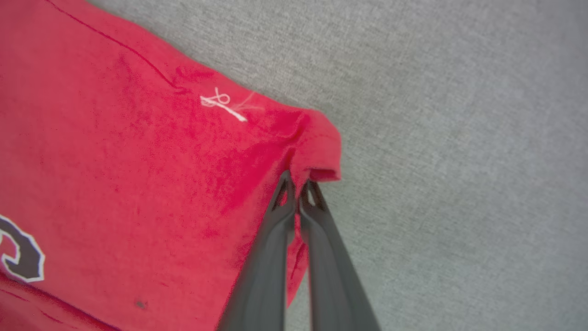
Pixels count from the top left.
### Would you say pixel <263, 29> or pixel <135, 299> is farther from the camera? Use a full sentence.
From the camera's viewpoint, the farther of pixel <263, 29> and pixel <135, 299> is pixel <135, 299>.

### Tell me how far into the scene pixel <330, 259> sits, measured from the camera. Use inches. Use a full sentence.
In this image, the depth of pixel <330, 259> is roughly 2.5 inches.

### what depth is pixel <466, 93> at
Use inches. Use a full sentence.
Pixel <466, 93> sits 4.7 inches from the camera.

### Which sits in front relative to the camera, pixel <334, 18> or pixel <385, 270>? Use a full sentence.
Comparing pixel <334, 18> with pixel <385, 270>, the nearer to the camera is pixel <334, 18>.

